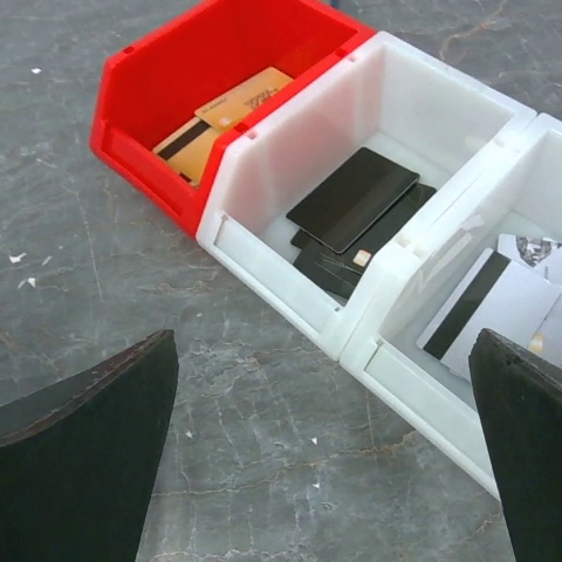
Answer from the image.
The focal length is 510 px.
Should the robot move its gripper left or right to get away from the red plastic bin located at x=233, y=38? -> right
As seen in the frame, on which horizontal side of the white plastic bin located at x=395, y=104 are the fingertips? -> left
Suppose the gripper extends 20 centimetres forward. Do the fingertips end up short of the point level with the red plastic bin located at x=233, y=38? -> Yes
